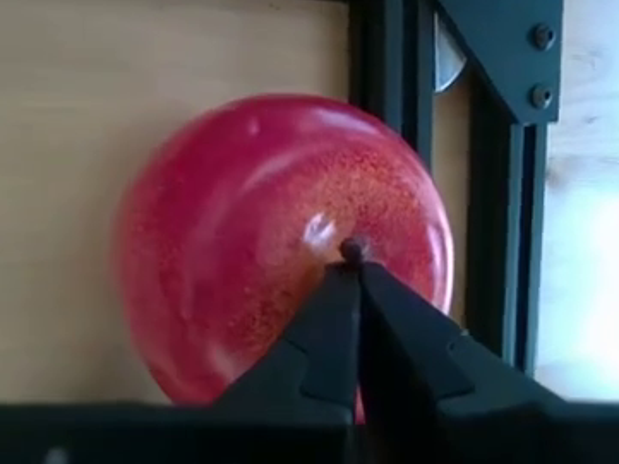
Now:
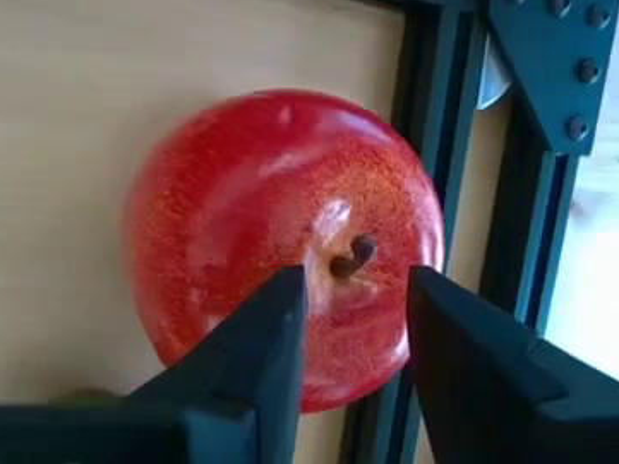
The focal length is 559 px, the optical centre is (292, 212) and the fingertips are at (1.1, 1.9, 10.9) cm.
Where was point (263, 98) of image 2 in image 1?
[228, 112]
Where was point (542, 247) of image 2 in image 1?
[524, 221]
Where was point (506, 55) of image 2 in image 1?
[458, 31]
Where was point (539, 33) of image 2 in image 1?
[487, 4]
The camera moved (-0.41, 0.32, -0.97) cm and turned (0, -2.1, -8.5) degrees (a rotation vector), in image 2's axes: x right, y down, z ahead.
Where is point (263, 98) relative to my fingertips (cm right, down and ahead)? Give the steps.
Same point in image 1: (228, 112)
Lens distortion: small
With the camera's turn undone = (228, 112) rotated by (0, 2.1, 8.5) degrees = (264, 105)
Parallax in y = 105 − 98 = 7 px, too small to triangulate
Estimated depth ≈ 12.7 cm
Right of the camera = (x − centre x) × depth ÷ focal length = (263 − 292) × 12.7 ÷ 559 = -0.7 cm
Down from the camera = (y − centre y) × depth ÷ focal length = (98 − 212) × 12.7 ÷ 559 = -2.6 cm
From the fingertips = (right, down, depth) − fingertips = (-0.7, -2.6, 12.7) − (1.1, 1.9, 10.9) = (-1.8, -4.5, 1.8) cm
If I closed now, would that point be between the fingertips? no
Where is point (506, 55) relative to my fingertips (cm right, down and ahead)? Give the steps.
Same point in image 1: (458, 31)
Lens distortion: small
With the camera's turn undone = (458, 31) rotated by (0, 2.1, 8.5) degrees = (506, 57)
Parallax in y = 57 − 55 = 2 px, too small to triangulate
Estimated depth ≈ 18.1 cm
Right of the camera = (x − centre x) × depth ÷ focal length = (506 − 292) × 18.1 ÷ 559 = 6.9 cm
Down from the camera = (y − centre y) × depth ÷ focal length = (55 − 212) × 18.1 ÷ 559 = -5.1 cm
From the fingertips = (right, down, depth) − fingertips = (6.9, -5.1, 18.1) − (1.1, 1.9, 10.9) = (5.8, -7.0, 7.2) cm
If I closed now, would that point be between the fingertips? no
